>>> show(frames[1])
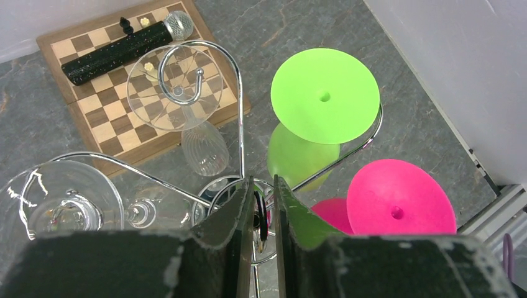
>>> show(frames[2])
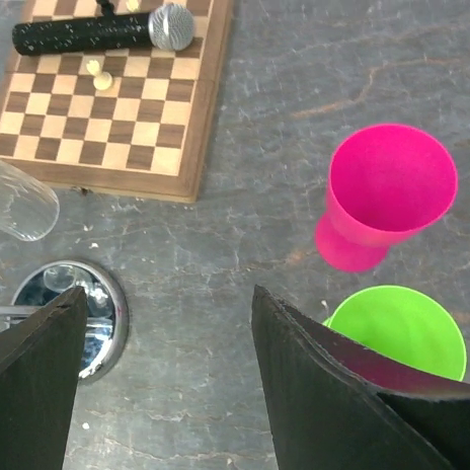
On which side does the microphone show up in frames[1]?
left
